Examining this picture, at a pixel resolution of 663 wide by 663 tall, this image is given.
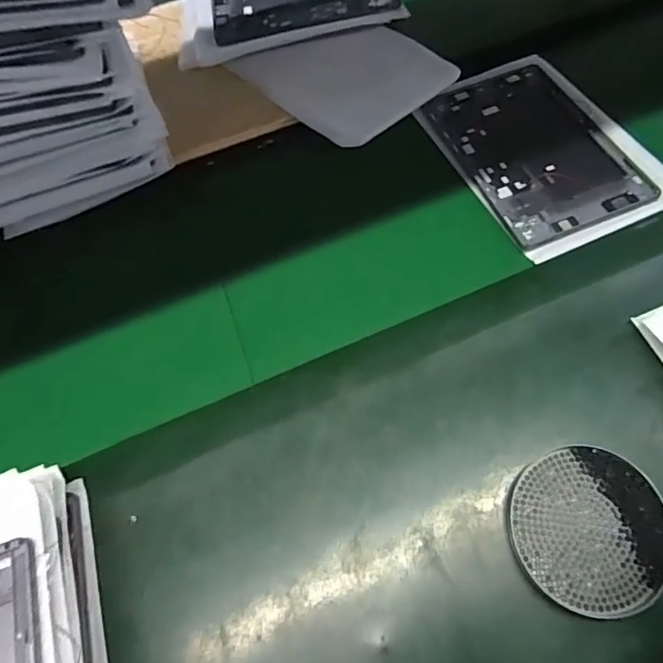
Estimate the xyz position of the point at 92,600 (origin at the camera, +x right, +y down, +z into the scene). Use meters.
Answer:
(-0.172, 0.196, 0.413)

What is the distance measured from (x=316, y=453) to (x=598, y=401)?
242 millimetres

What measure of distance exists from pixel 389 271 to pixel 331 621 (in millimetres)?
324

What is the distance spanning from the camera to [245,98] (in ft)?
2.174

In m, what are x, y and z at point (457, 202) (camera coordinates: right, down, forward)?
(0.141, -0.144, 0.539)

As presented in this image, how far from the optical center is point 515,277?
0.478 metres

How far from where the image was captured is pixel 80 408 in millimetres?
568

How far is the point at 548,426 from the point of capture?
0.415 metres

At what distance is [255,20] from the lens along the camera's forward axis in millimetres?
682

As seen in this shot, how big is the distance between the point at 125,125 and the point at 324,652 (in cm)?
50.4

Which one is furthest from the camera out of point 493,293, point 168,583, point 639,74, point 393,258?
point 639,74

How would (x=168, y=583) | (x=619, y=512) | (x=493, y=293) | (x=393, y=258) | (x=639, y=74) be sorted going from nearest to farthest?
(x=619, y=512)
(x=168, y=583)
(x=493, y=293)
(x=393, y=258)
(x=639, y=74)

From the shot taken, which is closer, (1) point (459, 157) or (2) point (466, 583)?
(2) point (466, 583)

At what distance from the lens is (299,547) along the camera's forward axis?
41.2 centimetres

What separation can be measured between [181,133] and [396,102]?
0.310 meters

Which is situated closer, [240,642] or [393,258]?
[240,642]

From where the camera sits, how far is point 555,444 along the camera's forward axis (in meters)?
0.408

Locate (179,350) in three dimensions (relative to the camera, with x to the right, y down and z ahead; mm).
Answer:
(-156, 18, 563)

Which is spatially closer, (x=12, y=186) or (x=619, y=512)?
(x=619, y=512)

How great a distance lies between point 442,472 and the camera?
0.415 m

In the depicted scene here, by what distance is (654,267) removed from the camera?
1.458 feet

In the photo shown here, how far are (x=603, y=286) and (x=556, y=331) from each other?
2.75 inches

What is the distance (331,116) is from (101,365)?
0.387 meters
